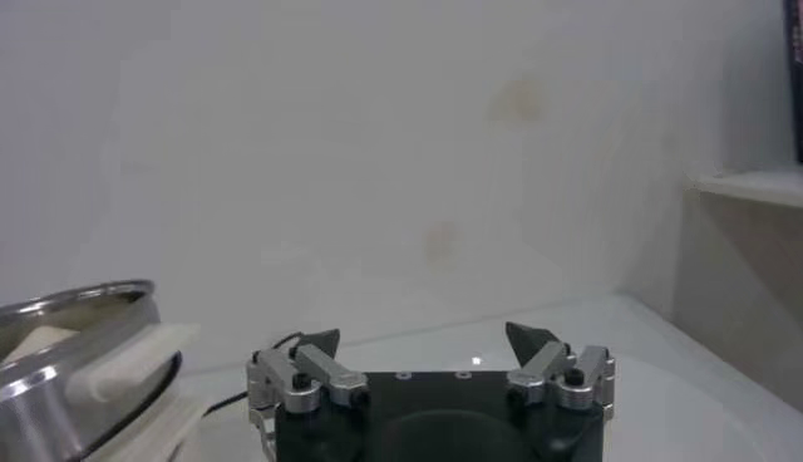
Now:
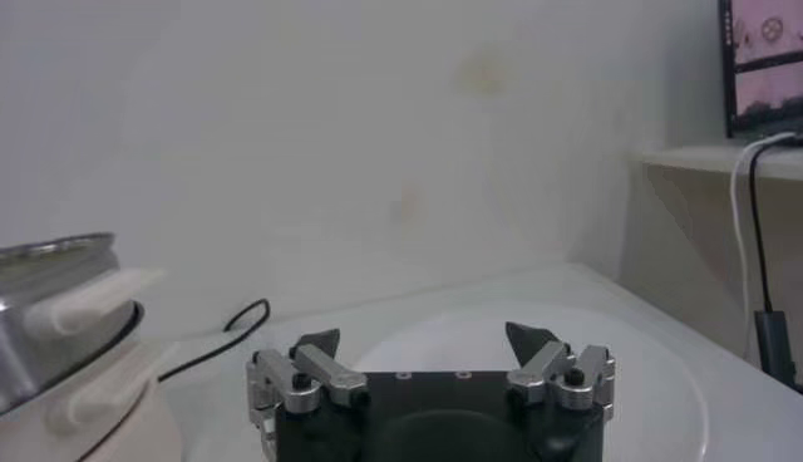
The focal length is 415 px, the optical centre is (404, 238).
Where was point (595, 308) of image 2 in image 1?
[645, 351]
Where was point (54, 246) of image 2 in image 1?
[100, 291]
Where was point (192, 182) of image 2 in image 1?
[233, 216]
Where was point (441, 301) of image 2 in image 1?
[478, 336]
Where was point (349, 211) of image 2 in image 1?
[385, 243]
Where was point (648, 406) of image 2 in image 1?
out of view
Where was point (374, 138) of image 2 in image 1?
[410, 170]
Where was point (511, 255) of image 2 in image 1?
[553, 287]
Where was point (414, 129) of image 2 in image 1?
[451, 160]
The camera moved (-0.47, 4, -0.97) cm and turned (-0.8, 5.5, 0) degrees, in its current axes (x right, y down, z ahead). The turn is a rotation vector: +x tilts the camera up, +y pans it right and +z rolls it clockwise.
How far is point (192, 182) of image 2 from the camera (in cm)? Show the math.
In image 1: (233, 216)
Lens distortion: small
Without the rotation = (233, 216) rotated by (0.8, -5.5, 0) degrees = (184, 209)
Parallax in y = 209 - 182 = 27 px
Pixels from centre = 209 - 238 = -29 px
Depth = (focal length * move down - pixels from centre * move ahead) / parallax = (415 * 4 - (-29) * (-0.97)) / 27 = (1660 - 28.13) / 27 = 1631.87 / 27 = 60.4 cm
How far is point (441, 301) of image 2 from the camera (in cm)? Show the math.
In image 1: (478, 336)
Lens distortion: small
Without the rotation = (478, 336) rotated by (0.8, -5.5, 0) degrees = (437, 329)
Parallax in y = 329 - 301 = 28 px
Pixels from centre = 329 - 238 = 91 px
Depth = (focal length * move down - pixels from centre * move ahead) / parallax = (415 * 4 - 91 * (-0.97)) / 28 = (1660 - (-88.27)) / 28 = 1748.27 / 28 = 62.4 cm
